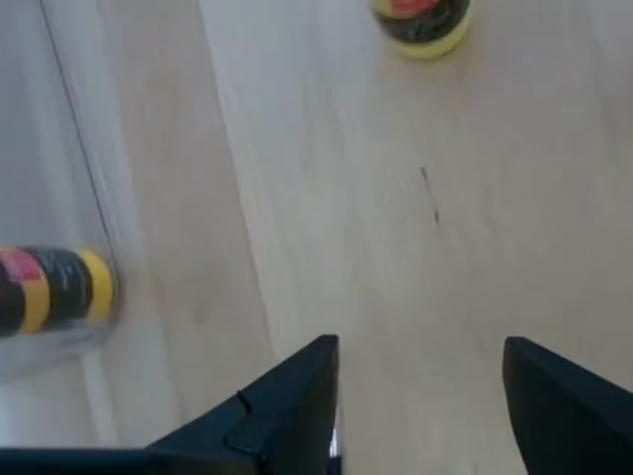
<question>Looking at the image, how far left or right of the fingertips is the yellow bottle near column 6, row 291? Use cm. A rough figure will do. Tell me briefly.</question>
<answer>About 13 cm to the left, I think.</answer>
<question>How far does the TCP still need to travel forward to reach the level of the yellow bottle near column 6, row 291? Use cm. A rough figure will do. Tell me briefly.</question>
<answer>Close to 5 cm.</answer>
